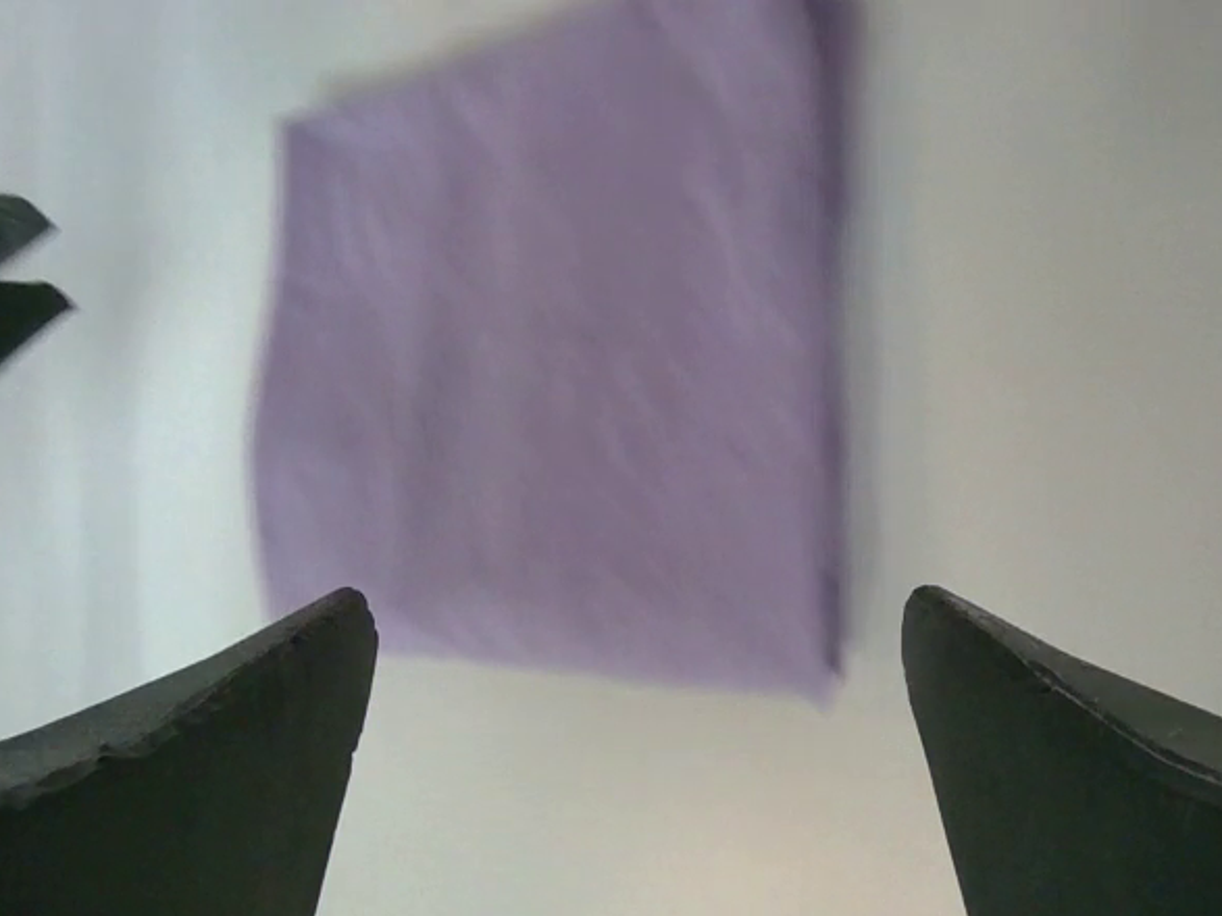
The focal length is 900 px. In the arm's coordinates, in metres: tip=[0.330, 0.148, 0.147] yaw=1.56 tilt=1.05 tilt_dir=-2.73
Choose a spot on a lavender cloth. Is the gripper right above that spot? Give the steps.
Lavender cloth: pixel (548, 427)
Where the gripper would land: (917, 572)
Offset right in the picture ~ -0.139 m
Offset up in the picture ~ 0.053 m
Picture right, in the arm's axes = (cos(yaw), sin(yaw)) = (cos(1.56), sin(1.56)) = (0.011, 1.000)
Picture up, in the arm's axes = (-sin(yaw), cos(yaw)) = (-1.000, 0.011)
Move = offset right * picture right + offset up * picture up = -0.139 * (0.011, 1.000) + 0.053 * (-1.000, 0.011) = (-0.055, -0.138) m
Goal = tip + move = (0.330, 0.148) + (-0.055, -0.138) = (0.275, 0.010) m
Distance to move = sqrt((-0.055)**2 + (-0.138)**2) = 0.149 m
Lined up (within 0.02 m)? 0.149 >= 0.02, so no
